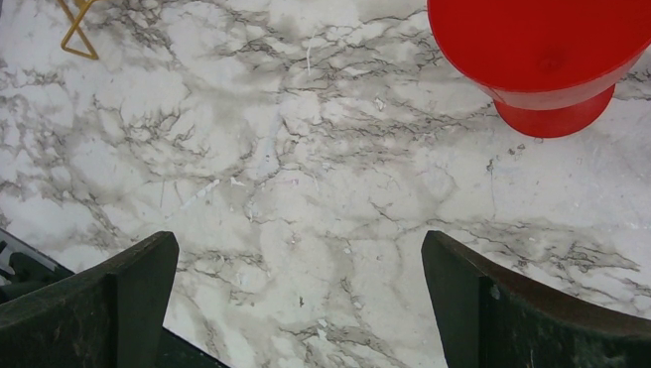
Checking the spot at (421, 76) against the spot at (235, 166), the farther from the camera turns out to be the spot at (235, 166).
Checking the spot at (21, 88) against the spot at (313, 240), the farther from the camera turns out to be the spot at (21, 88).
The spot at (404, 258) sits 34.2 centimeters from the camera.
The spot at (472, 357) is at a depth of 10.4 centimeters.
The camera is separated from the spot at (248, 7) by 41.4 centimeters.
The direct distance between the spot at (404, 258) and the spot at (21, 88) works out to 57.8 centimeters.
